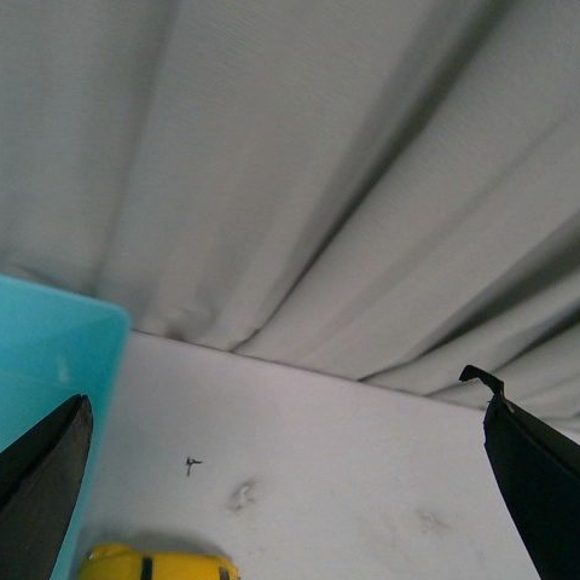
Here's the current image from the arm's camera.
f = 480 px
- gripper tip distance to the car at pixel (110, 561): 245 millimeters.
